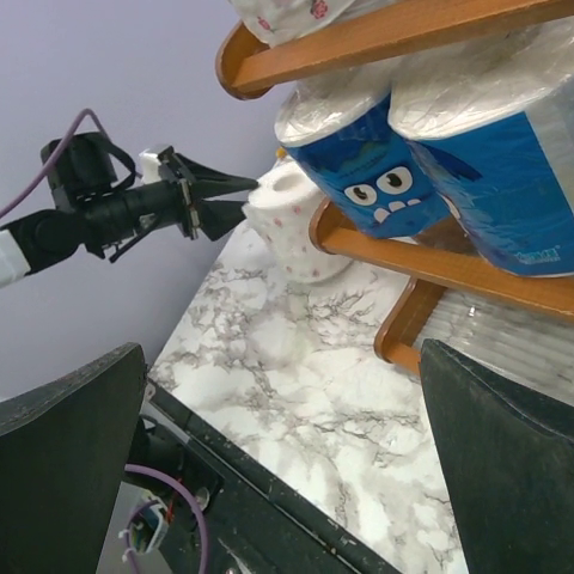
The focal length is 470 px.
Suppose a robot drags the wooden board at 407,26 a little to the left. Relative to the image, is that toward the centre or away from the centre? toward the centre
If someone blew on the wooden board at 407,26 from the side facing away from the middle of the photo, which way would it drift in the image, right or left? left
